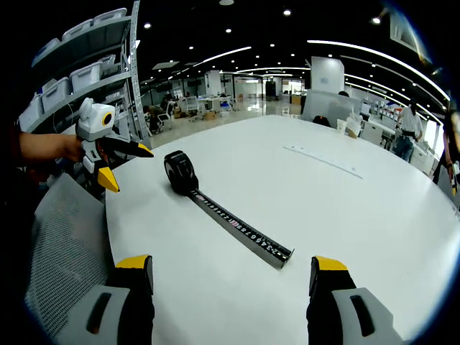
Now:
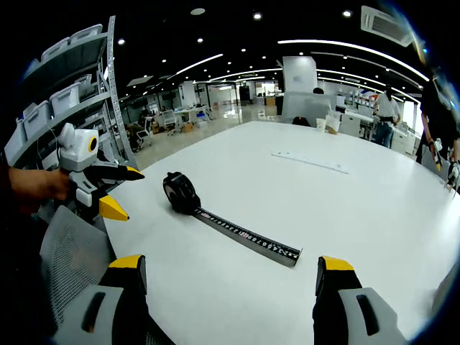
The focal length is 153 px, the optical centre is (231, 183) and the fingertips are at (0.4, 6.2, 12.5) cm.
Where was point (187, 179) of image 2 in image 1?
[187, 158]
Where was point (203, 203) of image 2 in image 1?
[201, 186]
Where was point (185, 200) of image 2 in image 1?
[182, 179]
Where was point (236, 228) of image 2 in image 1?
[228, 214]
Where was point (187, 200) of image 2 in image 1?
[184, 180]
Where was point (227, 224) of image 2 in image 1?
[219, 209]
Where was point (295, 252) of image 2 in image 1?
[285, 252]
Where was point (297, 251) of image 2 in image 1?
[288, 251]
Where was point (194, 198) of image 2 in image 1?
[192, 178]
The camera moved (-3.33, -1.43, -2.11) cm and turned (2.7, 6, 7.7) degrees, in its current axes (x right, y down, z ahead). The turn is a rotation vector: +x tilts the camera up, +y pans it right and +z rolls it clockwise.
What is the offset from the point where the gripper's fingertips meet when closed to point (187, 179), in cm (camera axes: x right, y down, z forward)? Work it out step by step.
In image 1: (187, 158)
Lens distortion: small
Corrected for the turn = (187, 158) rotated by (-2.7, -6, -7.7) degrees = (167, 172)
Disparity in x = 167 − 187 = -20 px
Pixels from centre = 167 − 231 = -64 px
Depth = (focal length × move right − pixels from centre × move ahead) ÷ disparity = (153 × (-3.33) − (-64) × (-2.11)) ÷ (-20) = (-509.49 − 135.04) ÷ (-20) = -644.53 ÷ (-20) = 32.2 cm
Right of the camera ≈ -9.7 cm
Down from the camera ≈ -0.9 cm
Offset = (right, down, depth) − fingertips = (-9.7, -0.9, 32.2) − (0.4, 6.2, 12.5) = (-10.1, -7.1, 19.7) cm
Between the fingers? no
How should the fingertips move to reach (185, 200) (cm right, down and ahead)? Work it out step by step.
In image 1: (182, 179)
Lens distortion: small
Corrected for the turn = (182, 179) rotated by (-2.7, -6, -7.7) degrees = (164, 194)
Disparity in x = 164 − 185 = -21 px
Pixels from centre = 164 − 231 = -67 px
Depth = (focal length × move right − pixels from centre × move ahead) ÷ disparity = (153 × (-3.33) − (-67) × (-2.11)) ÷ (-21) = (-509.49 − 141.37) ÷ (-21) = -650.86 ÷ (-21) = 31.0 cm
Right of the camera ≈ -9.9 cm
Down from the camera ≈ 3.5 cm
Offset = (right, down, depth) − fingertips = (-9.9, 3.5, 31.0) − (0.4, 6.2, 12.5) = (-10.3, -2.7, 18.5) cm
Between the fingers? no
